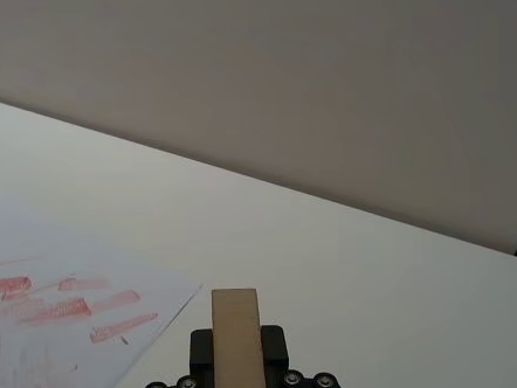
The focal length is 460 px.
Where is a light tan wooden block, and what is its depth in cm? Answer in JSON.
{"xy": [238, 354], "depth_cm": 15.5}
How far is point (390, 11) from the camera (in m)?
0.340
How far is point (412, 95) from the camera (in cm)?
35.9
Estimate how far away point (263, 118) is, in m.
0.419
